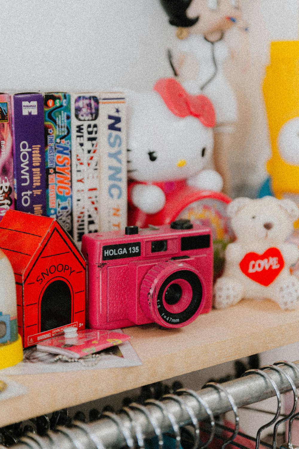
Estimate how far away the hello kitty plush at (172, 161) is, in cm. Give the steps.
Opposite edges: (168, 77), (168, 224)
True size ≈ 13.3 cm
Apparent size = 224 - 77 = 147 px
Focal length ≈ 920 px
Distance = focal length × true size / apparent size = 920 × 13.3 / 147 = 83.2 cm
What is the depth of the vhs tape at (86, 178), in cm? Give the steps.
Opposite edges: (80, 94), (80, 244)
True size ≈ 13.0 cm
Apparent size = 244 - 94 = 150 px
Distance = focal length × true size / apparent size = 920 × 13.0 / 150 = 79.7 cm
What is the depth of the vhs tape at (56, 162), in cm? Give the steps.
Opposite edges: (57, 92), (58, 222)
True size ≈ 11.1 cm
Apparent size = √((58 - 57)² + (222 - 92)²) = 130 px
Distance = focal length × true size / apparent size = 920 × 11.1 / 130 = 78.6 cm
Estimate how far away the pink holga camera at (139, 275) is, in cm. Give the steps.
Opposite edges: (87, 274), (212, 274)
True size ≈ 10.2 cm
Apparent size = 212 - 87 = 125 px
Distance = focal length × true size / apparent size = 920 × 10.2 / 125 = 75.1 cm
